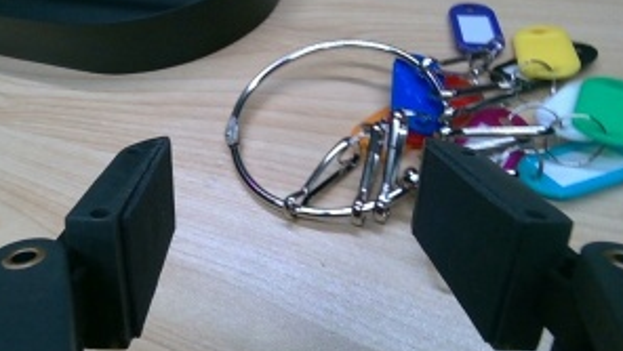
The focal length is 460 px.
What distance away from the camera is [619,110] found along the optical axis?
0.171m

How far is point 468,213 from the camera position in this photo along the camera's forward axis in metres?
0.088

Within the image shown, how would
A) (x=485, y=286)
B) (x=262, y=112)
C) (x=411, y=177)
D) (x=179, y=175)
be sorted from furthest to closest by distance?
(x=262, y=112) → (x=179, y=175) → (x=411, y=177) → (x=485, y=286)

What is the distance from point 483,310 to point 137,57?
193 millimetres

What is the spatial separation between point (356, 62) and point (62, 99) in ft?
0.476

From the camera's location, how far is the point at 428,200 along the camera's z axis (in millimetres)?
103

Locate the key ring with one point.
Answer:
(468, 104)

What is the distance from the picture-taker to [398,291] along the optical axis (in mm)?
141

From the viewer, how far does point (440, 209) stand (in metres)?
0.098

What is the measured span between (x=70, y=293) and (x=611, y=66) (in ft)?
0.734

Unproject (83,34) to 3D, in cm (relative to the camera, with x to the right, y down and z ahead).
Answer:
(-11.0, -6.8, 20.6)

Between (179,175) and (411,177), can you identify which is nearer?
(411,177)

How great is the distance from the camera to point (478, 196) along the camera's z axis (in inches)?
3.33

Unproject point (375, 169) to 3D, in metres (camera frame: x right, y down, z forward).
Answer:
(0.021, -0.002, 0.159)

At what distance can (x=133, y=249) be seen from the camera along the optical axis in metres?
0.072

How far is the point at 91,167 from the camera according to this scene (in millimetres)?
181

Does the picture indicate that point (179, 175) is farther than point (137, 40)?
No
